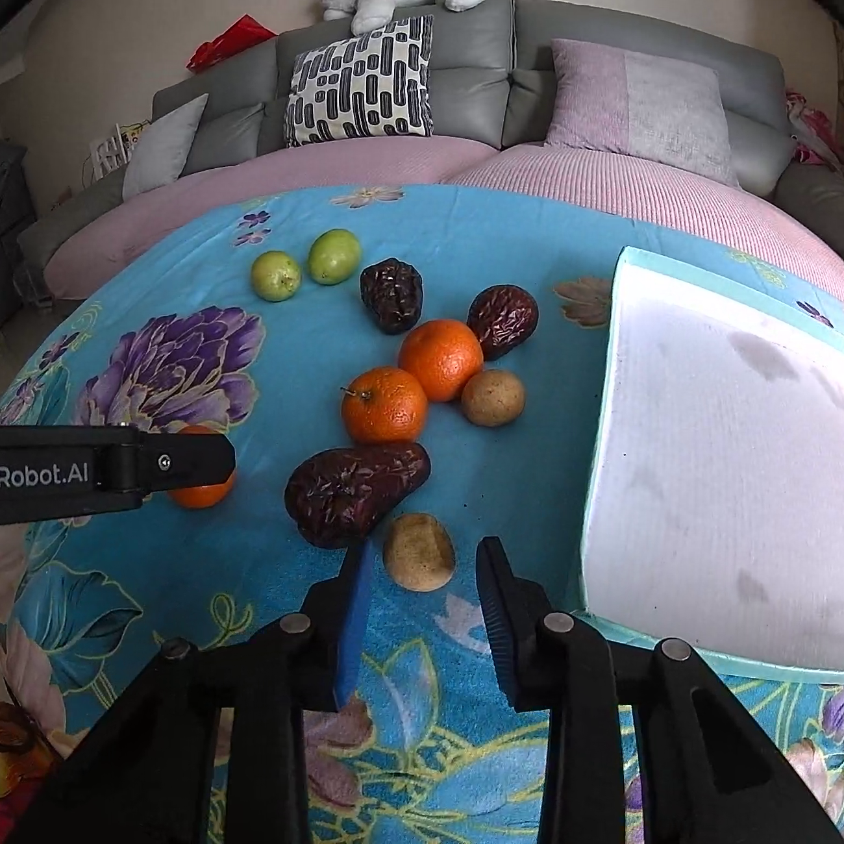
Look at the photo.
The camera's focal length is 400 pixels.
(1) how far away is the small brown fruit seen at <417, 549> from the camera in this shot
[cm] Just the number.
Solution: 12.0
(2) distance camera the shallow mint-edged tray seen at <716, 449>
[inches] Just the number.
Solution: 5.8
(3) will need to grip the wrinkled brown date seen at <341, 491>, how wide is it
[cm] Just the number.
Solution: 2.9
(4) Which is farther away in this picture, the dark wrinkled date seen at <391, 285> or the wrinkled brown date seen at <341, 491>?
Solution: dark wrinkled date
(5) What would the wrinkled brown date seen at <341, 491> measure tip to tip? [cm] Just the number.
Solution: 5.3
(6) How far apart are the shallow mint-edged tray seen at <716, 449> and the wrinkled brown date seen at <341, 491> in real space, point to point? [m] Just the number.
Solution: 0.164
